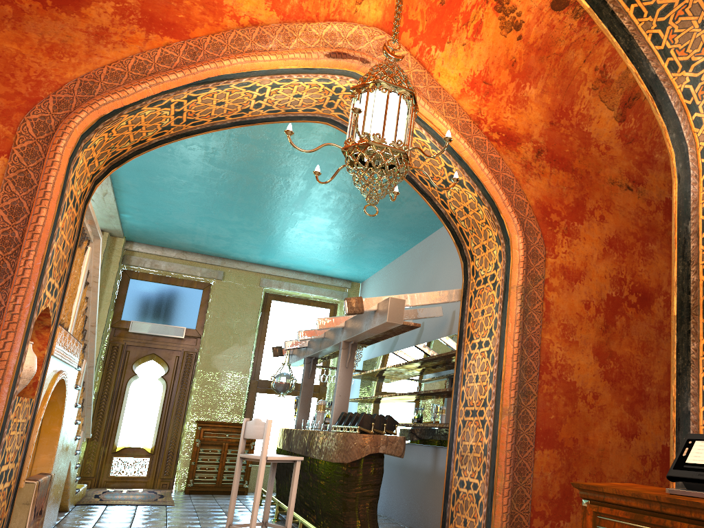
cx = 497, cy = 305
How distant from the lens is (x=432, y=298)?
653 cm

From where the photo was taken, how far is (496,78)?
568 cm

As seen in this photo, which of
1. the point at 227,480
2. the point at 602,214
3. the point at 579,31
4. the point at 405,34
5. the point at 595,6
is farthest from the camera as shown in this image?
the point at 227,480

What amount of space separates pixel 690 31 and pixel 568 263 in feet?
9.19

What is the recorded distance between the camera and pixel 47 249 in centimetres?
396

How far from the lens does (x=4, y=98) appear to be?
12.8 feet

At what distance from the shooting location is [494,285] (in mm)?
5914

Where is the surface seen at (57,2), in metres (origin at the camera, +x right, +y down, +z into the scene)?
(-3.11, -2.14, 4.13)

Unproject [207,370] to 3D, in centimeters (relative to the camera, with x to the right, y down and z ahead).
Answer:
(-544, 124, 1121)

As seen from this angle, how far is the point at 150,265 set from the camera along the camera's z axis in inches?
432

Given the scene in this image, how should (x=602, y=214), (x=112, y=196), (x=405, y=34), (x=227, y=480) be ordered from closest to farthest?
(x=405, y=34) → (x=602, y=214) → (x=112, y=196) → (x=227, y=480)

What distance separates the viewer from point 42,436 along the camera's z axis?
566 cm

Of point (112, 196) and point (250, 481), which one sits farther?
point (250, 481)

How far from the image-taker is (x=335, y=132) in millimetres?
6437

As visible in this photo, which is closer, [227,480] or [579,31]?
[579,31]

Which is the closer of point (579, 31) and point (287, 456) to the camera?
point (579, 31)

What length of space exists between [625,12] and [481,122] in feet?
7.55

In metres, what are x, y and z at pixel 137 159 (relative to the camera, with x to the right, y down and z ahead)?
(-4.55, -1.85, 7.42)

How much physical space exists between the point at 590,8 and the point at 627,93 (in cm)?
267

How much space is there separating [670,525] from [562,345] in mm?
2999

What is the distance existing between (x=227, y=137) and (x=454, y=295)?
10.5ft

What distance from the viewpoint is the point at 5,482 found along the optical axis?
13.3 ft

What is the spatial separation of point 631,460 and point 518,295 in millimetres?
2096
